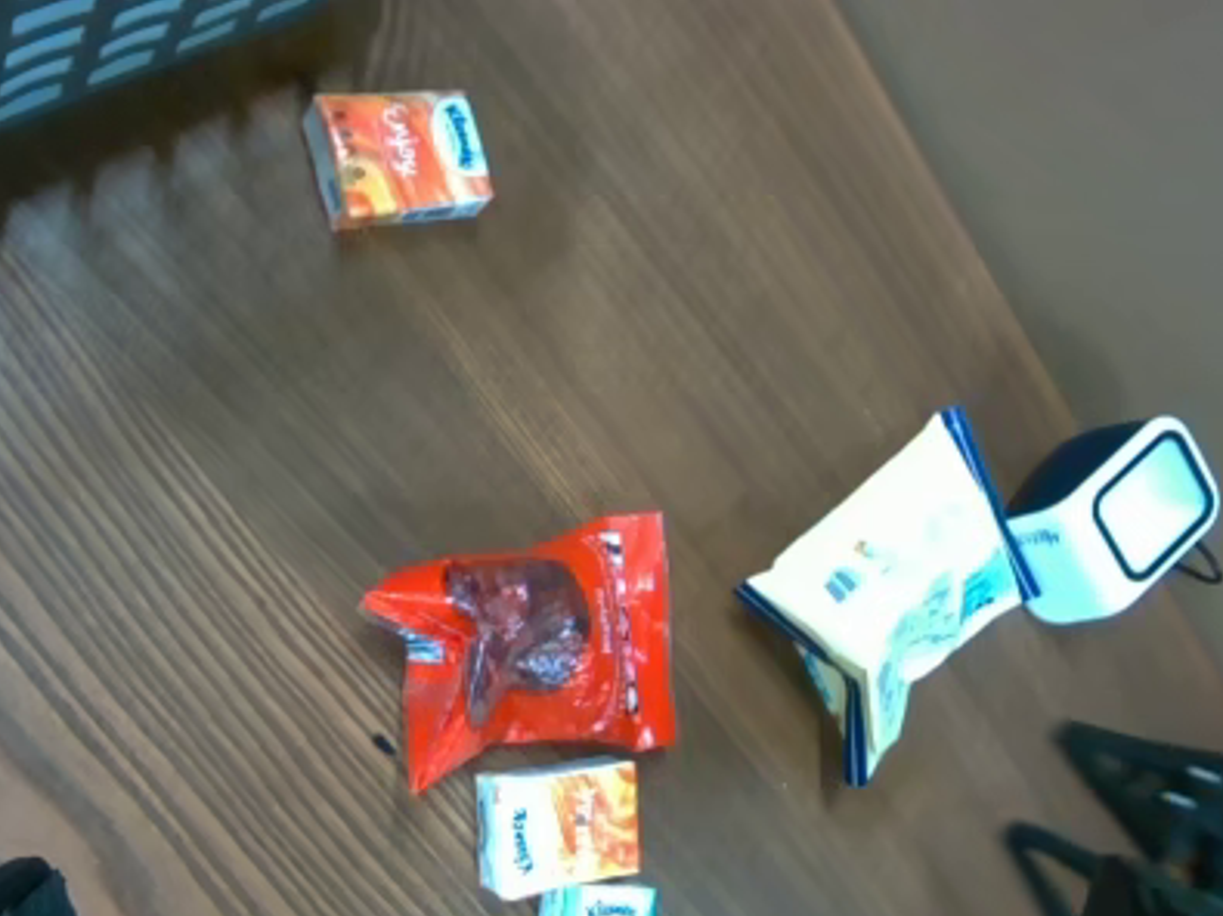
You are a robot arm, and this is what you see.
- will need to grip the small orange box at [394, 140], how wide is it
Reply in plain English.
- 3.0 inches wide.
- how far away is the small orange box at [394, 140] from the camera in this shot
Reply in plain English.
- The camera is 17.2 inches from the small orange box at [394, 140].
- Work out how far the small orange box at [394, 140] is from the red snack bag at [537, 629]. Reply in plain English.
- Just about 8.7 inches.
